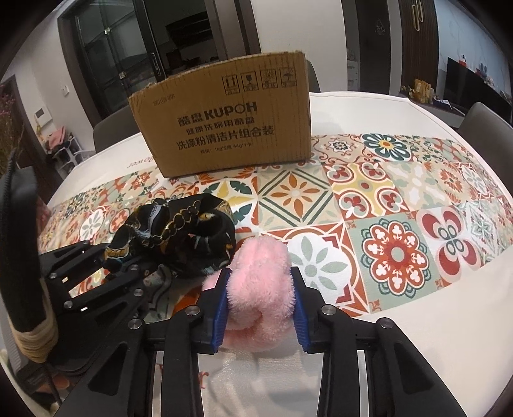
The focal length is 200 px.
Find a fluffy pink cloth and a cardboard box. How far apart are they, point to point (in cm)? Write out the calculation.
Fluffy pink cloth: at (260, 287), depth ≈ 9.2 cm
Cardboard box: at (239, 112), depth ≈ 20.8 cm
Difference in the image plane ≈ 16.3 cm
Depth difference = 20.8 - 9.2 = 11.6 cm
Total distance = √(difference in the image plane² + depth difference²) = √(16.3² + 11.6²) = 20.0 cm
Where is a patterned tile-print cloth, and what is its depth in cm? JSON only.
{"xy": [382, 220], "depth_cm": 18.5}
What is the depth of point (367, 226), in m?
0.18
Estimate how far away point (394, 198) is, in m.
0.20
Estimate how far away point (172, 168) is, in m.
0.28
